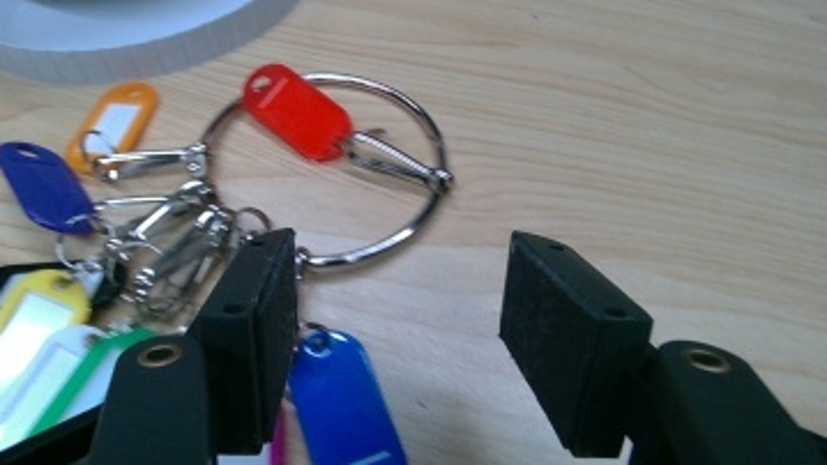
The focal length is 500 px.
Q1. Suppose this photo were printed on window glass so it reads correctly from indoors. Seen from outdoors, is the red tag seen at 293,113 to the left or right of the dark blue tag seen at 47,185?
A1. Left.

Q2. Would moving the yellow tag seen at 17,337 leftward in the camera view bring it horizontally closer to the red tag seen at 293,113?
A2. No.

